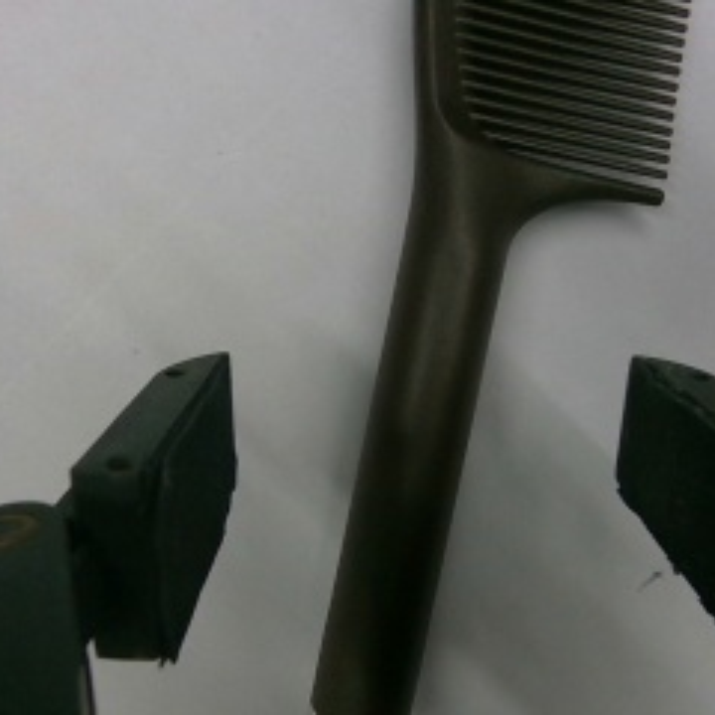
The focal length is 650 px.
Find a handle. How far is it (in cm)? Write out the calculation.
Location: (463, 227)
Edges: (369, 436), (462, 456)
Size in pixels = √((462 - 369)² + (456 - 436)²) = 95 px
Physical size ≈ 1.7 cm
Distance from the camera = focal length × physical size / size in pixels = 650 × 1.7 / 95 = 11.6 cm
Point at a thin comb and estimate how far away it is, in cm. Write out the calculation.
Location: (567, 61)
Edges: (463, 98), (674, 98)
Size in pixels = 674 - 463 = 211 px
Physical size ≈ 4.0 cm
Distance from the camera = focal length × physical size / size in pixels = 650 × 4.0 / 211 = 12.3 cm
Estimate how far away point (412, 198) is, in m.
0.12
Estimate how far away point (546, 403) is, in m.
0.13
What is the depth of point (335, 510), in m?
0.13
